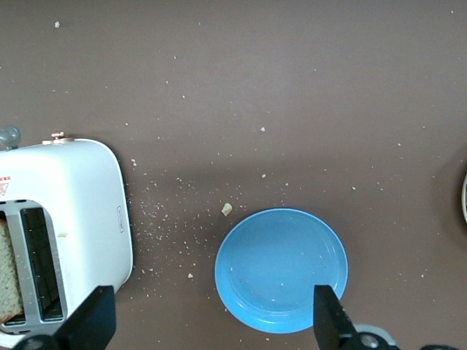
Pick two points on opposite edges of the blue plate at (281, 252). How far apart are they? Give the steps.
Physical span ≈ 19.7 cm
Edge pixels: (233, 314), (326, 224)
Span in pixels = √((326 − 233)² + (314 − 224)²) = 129 px
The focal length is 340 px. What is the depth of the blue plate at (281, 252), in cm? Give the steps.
Depth = focal length × physical span ÷ span in pixels = 340 × 19.7 ÷ 129 = 51.9 cm
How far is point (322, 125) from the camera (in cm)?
49.5
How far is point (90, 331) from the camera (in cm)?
12.5
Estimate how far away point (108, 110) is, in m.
0.494
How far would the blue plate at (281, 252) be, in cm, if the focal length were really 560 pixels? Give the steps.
Depth = focal length × physical span ÷ span in pixels = 560 × 19.7 ÷ 129 = 85.5 cm
